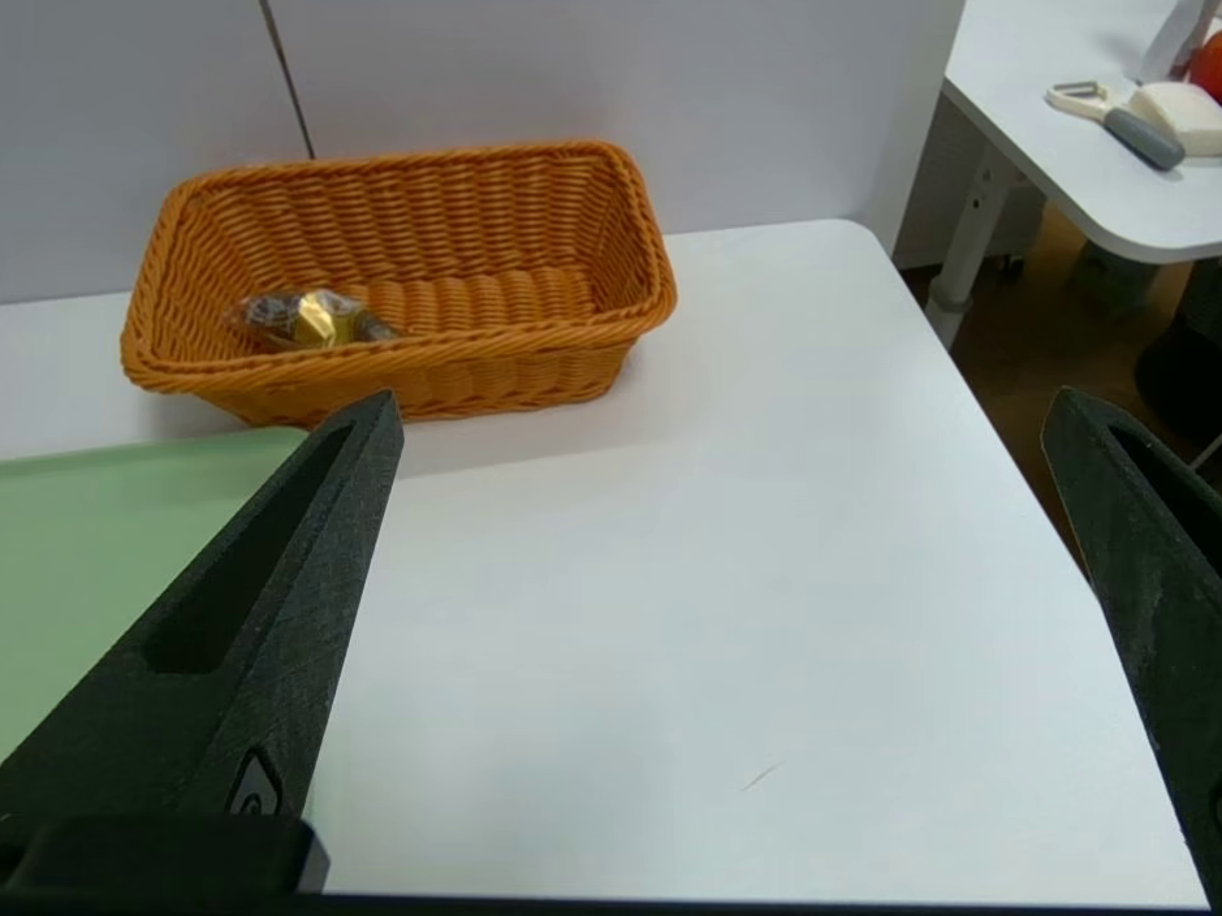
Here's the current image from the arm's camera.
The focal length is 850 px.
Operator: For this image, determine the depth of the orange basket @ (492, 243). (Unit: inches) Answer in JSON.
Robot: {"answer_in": 23.1}
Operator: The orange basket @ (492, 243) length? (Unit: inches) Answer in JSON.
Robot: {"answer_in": 11.6}
